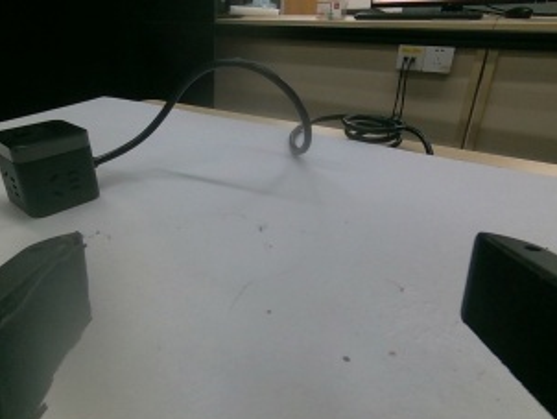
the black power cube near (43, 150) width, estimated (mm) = 70
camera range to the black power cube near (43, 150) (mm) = 289
